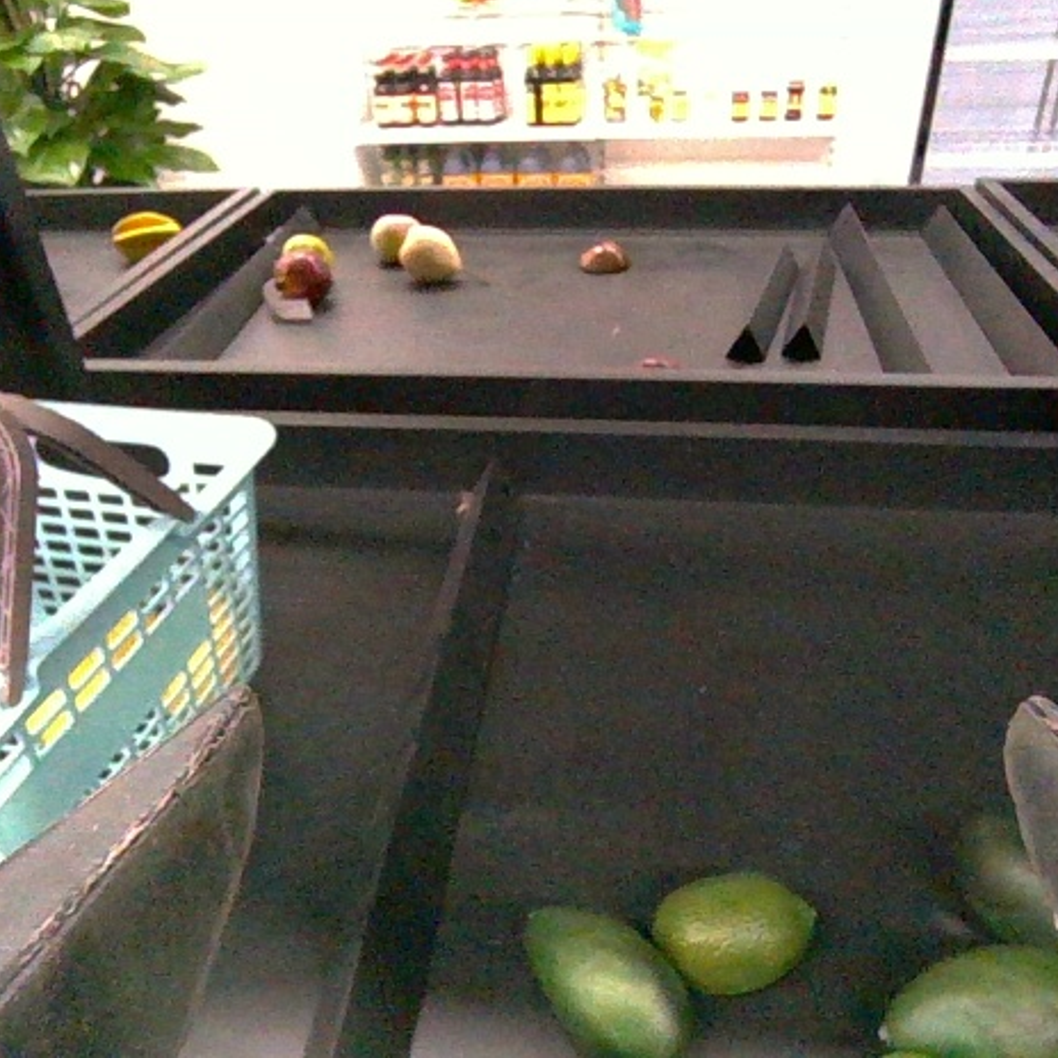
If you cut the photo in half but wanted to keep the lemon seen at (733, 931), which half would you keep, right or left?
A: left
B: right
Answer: B: right
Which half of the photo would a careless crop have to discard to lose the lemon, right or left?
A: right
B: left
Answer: A: right
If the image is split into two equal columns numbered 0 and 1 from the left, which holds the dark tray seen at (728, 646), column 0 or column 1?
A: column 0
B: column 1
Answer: B: column 1
